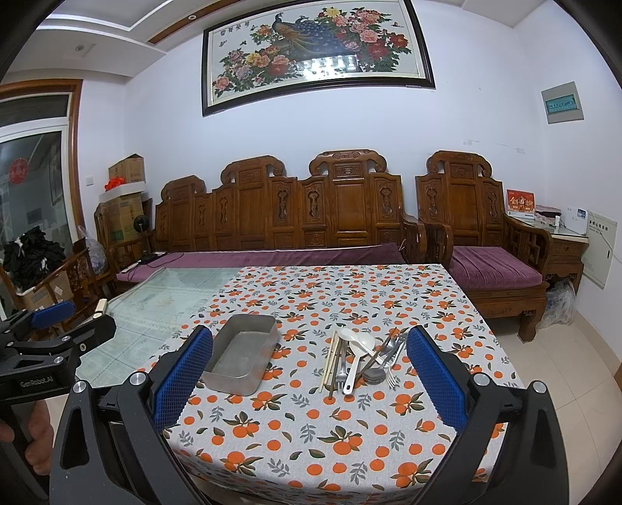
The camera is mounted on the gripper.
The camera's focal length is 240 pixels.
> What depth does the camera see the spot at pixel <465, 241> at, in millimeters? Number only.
1385
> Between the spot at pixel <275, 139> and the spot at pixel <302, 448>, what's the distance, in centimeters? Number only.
176.4
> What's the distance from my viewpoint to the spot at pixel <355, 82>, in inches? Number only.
51.3
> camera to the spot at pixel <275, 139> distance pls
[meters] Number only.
1.574
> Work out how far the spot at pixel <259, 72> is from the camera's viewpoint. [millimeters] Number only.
1388
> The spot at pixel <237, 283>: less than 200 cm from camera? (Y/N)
Y
